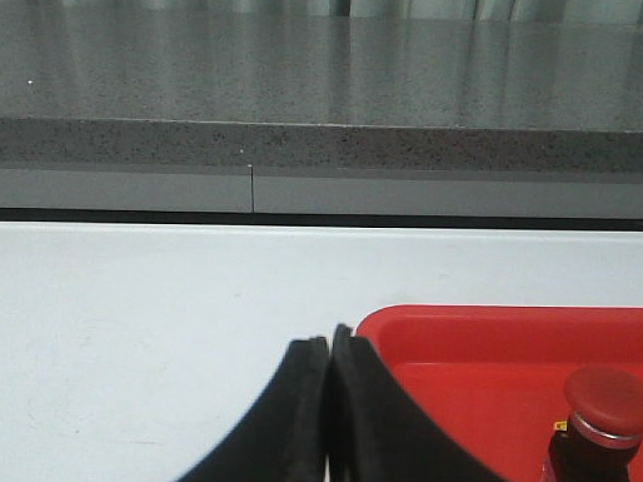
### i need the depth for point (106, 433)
33.6 centimeters

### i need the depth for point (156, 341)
40.9 centimeters

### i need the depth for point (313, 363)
10.8 centimeters

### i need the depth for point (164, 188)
55.1 centimeters

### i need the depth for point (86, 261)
49.7 centimeters

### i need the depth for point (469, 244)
53.9 centimeters

